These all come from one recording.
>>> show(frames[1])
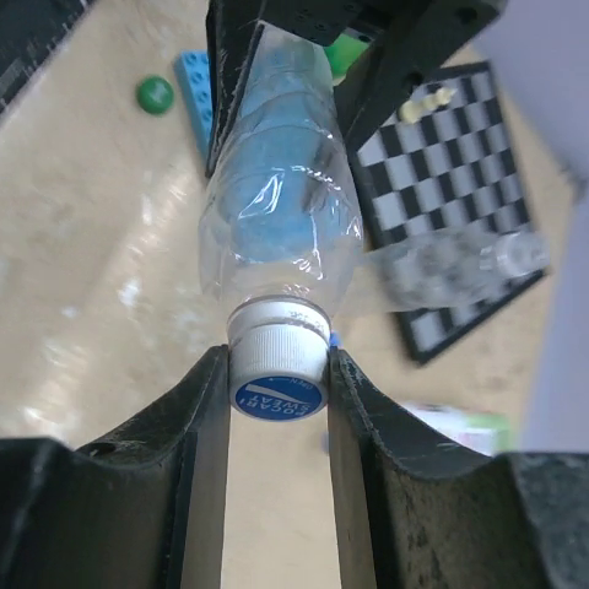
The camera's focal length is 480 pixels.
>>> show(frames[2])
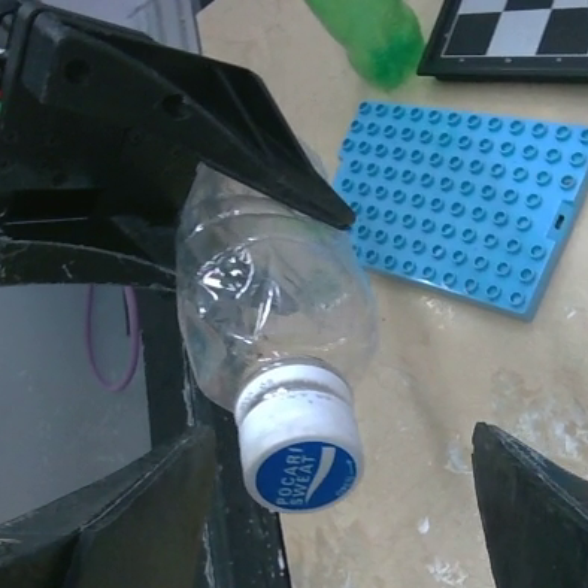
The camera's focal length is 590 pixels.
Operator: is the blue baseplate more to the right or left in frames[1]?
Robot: Left.
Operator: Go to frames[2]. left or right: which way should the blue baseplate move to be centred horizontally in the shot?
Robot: Left.
